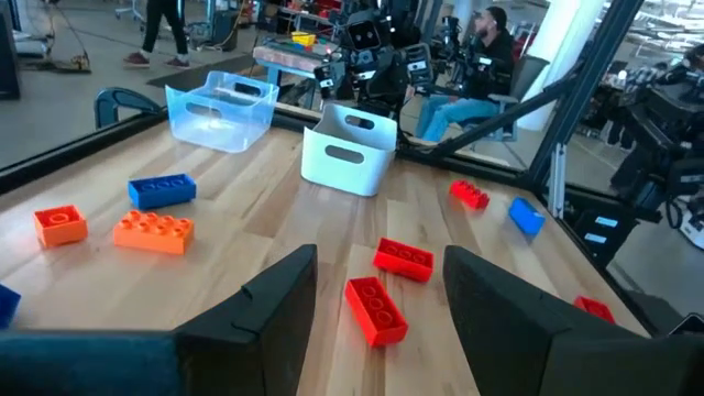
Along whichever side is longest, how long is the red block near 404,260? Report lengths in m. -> Measured end to end, the red block near 404,260 is approximately 0.063 metres.
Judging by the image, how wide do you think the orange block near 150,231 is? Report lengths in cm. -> The physical width of the orange block near 150,231 comes out to 3.6 centimetres.
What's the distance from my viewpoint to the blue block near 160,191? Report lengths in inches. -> The blue block near 160,191 has a depth from the camera of 15.6 inches.
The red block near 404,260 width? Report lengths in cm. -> Edge to edge, the red block near 404,260 spans 3.4 centimetres.
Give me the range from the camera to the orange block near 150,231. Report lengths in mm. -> The orange block near 150,231 appears at a camera distance of 337 millimetres.
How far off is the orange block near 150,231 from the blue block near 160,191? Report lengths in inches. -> Measured in 3D, the distance from the blue block near 160,191 to the orange block near 150,231 is 2.9 inches.
